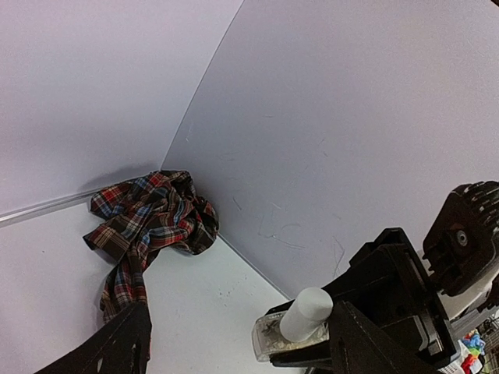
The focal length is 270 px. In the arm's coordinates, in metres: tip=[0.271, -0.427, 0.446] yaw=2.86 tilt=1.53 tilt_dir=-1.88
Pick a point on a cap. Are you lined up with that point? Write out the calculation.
Cap: at (306, 314)
Where the gripper would land if lowered vertically: below the picture
Offset right in the picture ≈ 0.022 m
Offset up in the picture ≈ 0.000 m
Picture right, in the arm's axes = (cos(yaw), sin(yaw)) = (cos(2.86), sin(2.86)) = (-0.961, 0.278)
Picture up, in the arm's axes = (-sin(yaw), cos(yaw)) = (-0.278, -0.961)
Move = offset right × picture right + offset up × picture up = 0.022 × (-0.961, 0.278) + 0.000 × (-0.278, -0.961) = (-0.021, 0.006) m
New position = tip + move = (0.271, -0.427) + (-0.021, 0.006) = (0.250, -0.421) m
Length of the move = √((-0.021)² + 0.006²) = 0.022 m
Lined up (within 0.02 m)? 0.022 ≥ 0.02, so no
